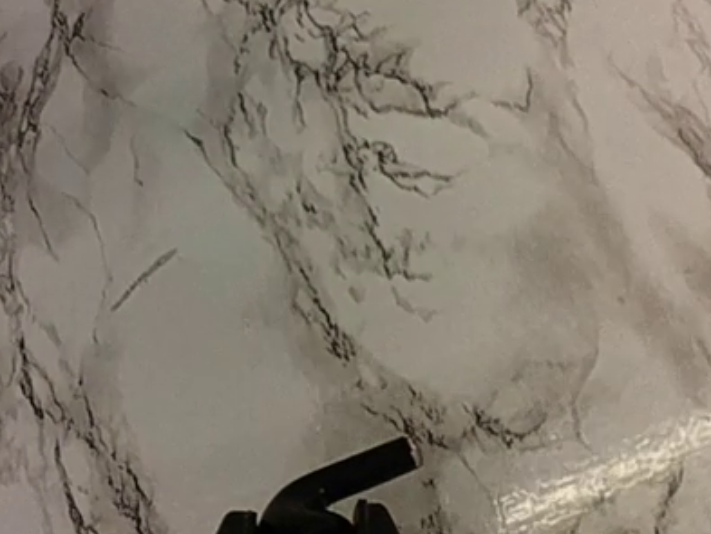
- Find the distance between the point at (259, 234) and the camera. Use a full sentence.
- The point at (259, 234) sits 190 millimeters from the camera.
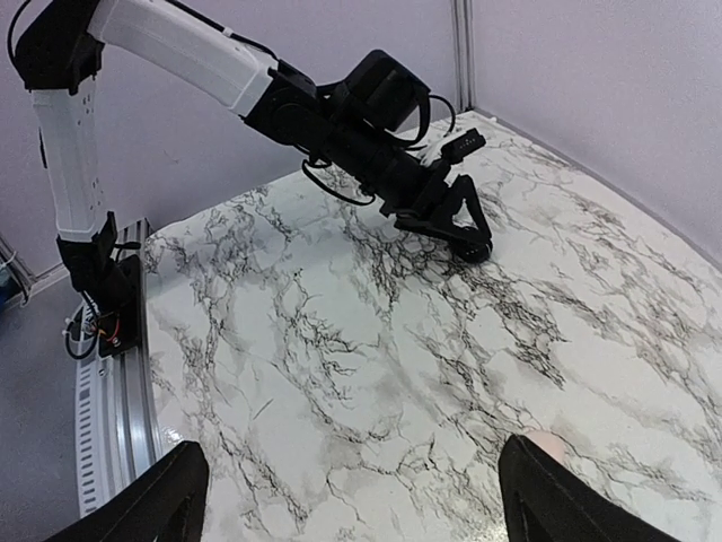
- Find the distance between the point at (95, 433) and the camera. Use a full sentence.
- The point at (95, 433) sits 364 millimeters from the camera.
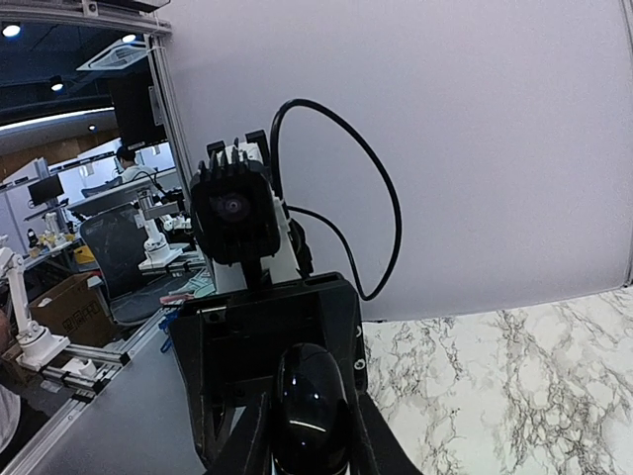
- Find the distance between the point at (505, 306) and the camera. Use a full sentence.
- The point at (505, 306) sits 675 millimeters from the camera.
